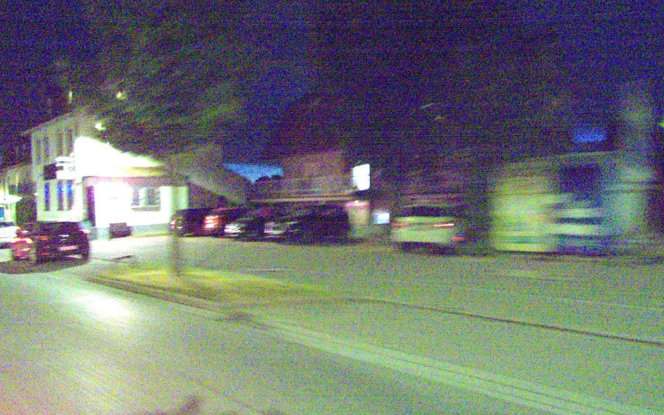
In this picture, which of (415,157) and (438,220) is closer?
(438,220)

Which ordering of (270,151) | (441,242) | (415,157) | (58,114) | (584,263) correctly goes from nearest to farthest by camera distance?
(584,263)
(441,242)
(415,157)
(58,114)
(270,151)

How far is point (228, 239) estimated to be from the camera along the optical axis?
67.7ft

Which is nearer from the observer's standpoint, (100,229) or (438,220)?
(438,220)

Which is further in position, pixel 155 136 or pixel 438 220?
pixel 438 220

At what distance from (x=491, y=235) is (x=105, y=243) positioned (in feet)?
59.2

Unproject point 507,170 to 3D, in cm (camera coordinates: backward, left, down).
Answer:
(-1076, -438, -90)

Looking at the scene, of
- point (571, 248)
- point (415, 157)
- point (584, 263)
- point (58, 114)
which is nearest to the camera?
point (584, 263)

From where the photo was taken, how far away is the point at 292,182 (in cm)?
2978

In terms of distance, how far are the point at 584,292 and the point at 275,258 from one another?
314 inches

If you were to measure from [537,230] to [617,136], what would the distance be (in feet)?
129

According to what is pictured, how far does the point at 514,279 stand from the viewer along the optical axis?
7.79 m

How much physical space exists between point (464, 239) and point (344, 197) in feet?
46.6

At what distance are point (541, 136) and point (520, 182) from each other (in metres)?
1.44

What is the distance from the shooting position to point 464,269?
909 cm

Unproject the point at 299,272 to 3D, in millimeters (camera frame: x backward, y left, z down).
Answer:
(-9799, 761, 1455)

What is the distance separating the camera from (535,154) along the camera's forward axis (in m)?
11.4

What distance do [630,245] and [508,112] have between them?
4.00 m

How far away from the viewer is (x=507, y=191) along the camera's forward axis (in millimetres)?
10833

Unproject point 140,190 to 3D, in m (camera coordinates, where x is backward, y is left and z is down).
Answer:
(-25.58, 11.55, -1.01)

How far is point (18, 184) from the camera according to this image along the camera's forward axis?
136 feet

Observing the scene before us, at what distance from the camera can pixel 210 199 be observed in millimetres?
30558

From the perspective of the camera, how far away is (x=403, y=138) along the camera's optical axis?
16896mm
